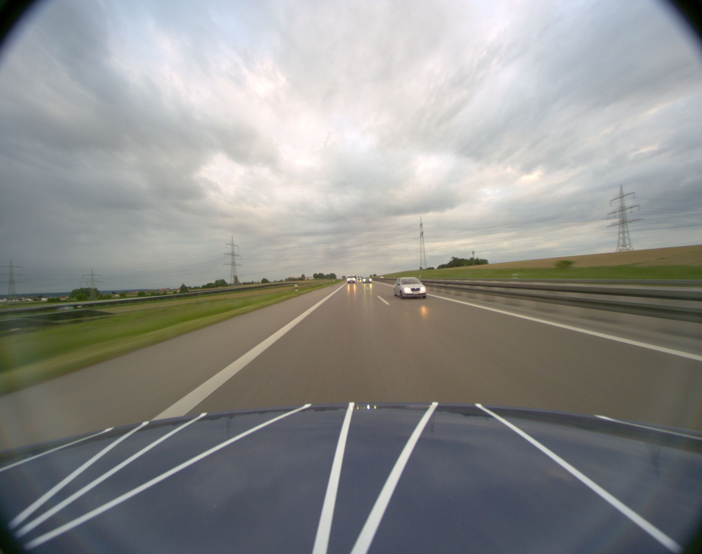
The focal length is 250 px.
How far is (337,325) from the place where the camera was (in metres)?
8.55

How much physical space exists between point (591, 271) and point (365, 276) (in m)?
44.2

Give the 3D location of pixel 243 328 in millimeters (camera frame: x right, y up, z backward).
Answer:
(-3866, -1714, -8729)

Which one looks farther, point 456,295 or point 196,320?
point 456,295

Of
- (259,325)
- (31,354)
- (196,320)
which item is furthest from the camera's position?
(196,320)

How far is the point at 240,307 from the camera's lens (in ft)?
51.0

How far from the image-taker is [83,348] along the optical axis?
6.57 metres

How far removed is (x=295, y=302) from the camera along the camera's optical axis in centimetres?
1701

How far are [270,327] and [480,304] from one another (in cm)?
1055

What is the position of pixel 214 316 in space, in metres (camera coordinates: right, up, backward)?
(-7.06, -1.86, -12.65)

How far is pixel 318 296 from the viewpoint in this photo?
21732 millimetres

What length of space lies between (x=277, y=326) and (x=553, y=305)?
966 cm

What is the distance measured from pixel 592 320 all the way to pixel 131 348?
43.8 ft

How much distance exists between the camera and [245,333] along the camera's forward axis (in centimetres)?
780

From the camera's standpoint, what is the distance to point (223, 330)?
8.36m

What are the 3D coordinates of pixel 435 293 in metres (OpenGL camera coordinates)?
(7.01, -1.14, -20.78)

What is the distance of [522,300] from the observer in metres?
10.2

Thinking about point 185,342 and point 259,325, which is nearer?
point 185,342

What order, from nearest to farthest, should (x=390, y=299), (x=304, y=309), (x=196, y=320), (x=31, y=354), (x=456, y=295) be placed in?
(x=31, y=354), (x=196, y=320), (x=304, y=309), (x=390, y=299), (x=456, y=295)

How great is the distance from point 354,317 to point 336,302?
6120 millimetres

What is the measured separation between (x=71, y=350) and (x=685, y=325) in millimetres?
14391

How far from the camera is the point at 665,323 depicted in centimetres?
552

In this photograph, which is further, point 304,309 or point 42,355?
point 304,309
